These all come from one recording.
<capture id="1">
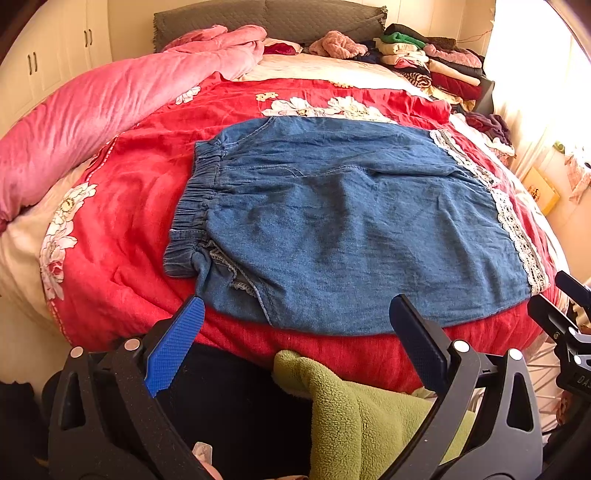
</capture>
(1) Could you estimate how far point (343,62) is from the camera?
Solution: 1.150 m
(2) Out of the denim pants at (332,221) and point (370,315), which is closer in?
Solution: point (370,315)
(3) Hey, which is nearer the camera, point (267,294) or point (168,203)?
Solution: point (267,294)
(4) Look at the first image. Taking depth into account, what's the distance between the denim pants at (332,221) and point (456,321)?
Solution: 0.162 m
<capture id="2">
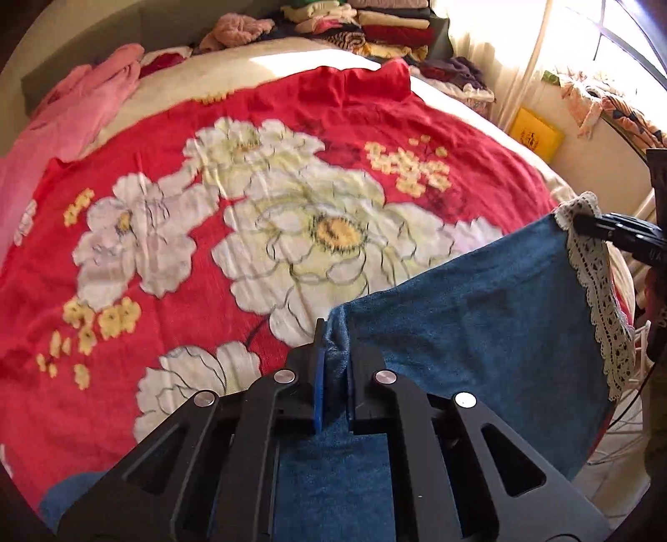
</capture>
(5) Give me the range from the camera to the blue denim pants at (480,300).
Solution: 0.139 m
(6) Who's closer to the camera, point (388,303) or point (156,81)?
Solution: point (388,303)
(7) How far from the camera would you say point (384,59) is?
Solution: 1.165 m
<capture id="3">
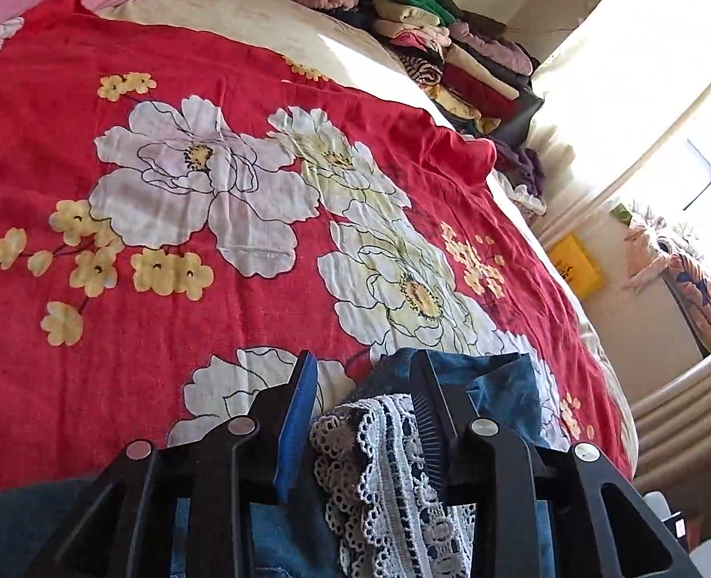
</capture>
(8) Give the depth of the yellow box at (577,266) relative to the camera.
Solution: 1.407 m
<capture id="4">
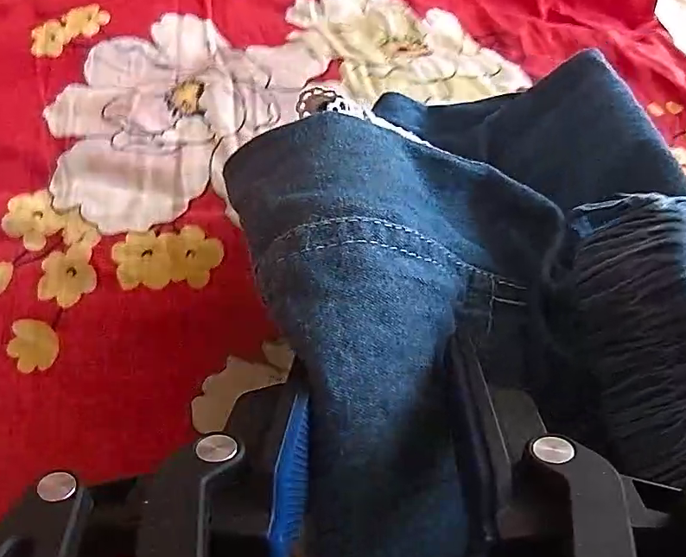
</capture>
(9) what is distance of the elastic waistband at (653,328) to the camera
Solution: 0.126 m
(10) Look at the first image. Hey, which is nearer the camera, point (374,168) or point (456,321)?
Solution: point (456,321)
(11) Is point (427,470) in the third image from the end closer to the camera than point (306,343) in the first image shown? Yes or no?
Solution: yes
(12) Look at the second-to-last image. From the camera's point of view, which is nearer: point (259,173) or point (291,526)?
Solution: point (291,526)
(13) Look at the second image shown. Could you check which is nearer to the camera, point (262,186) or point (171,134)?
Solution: point (262,186)
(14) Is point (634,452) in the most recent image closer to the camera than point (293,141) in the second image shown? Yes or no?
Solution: yes
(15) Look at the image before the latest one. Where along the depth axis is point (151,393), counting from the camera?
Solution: 0.123 m
